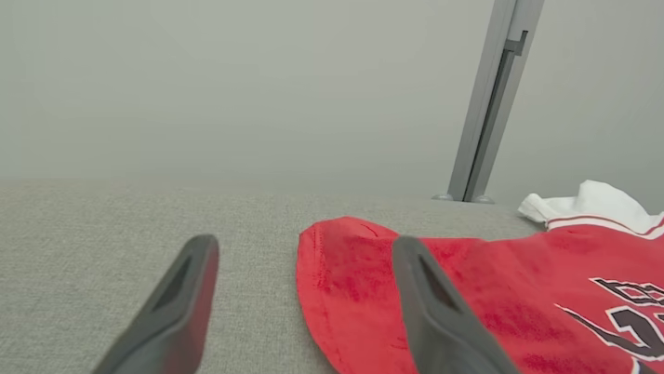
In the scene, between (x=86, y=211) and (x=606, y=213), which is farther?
(x=606, y=213)

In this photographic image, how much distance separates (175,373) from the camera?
0.244ft

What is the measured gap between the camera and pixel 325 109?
2.293 ft

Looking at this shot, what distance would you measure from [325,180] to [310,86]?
0.506ft

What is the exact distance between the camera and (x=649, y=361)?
0.234 metres

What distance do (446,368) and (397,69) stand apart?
25.15 inches

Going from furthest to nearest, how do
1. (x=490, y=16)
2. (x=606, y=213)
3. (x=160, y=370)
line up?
1. (x=490, y=16)
2. (x=606, y=213)
3. (x=160, y=370)

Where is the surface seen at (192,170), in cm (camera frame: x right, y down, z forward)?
(-22.6, -2.5, 73.5)

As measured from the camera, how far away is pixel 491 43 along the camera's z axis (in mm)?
667

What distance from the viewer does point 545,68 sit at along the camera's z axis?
68.3 cm

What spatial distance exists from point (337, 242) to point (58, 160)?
0.625 metres

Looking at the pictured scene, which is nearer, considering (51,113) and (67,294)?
(67,294)

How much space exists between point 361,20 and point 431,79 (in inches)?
5.21

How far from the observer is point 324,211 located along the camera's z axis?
406mm

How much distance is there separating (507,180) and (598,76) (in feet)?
0.653

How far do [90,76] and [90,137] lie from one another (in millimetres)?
97

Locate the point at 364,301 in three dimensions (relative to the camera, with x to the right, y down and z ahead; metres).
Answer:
(0.020, 0.071, 0.278)

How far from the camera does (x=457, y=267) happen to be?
0.311 metres

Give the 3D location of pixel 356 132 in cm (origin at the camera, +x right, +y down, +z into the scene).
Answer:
(3.8, -8.3, 71.5)

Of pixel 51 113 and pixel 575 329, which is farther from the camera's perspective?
pixel 51 113

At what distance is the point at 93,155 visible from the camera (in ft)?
2.382

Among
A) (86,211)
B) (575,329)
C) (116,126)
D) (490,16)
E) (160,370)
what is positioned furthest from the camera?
(116,126)

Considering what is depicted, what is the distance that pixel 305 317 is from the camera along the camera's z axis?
0.255m
